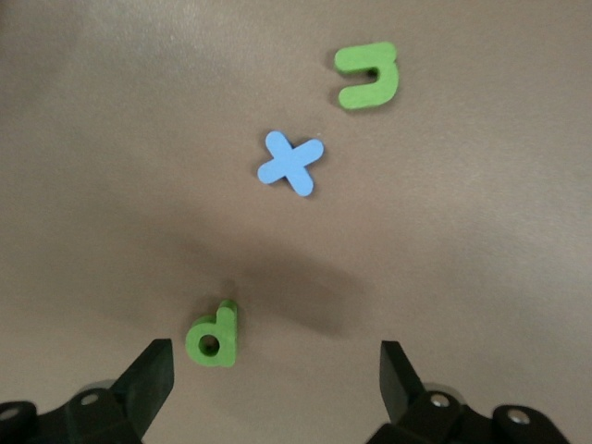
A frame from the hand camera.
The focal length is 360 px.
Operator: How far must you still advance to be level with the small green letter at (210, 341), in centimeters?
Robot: 1.5 centimeters
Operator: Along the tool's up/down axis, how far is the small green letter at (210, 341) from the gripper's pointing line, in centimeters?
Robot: 0.3 centimeters up
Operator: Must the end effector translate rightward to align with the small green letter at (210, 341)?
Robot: nope
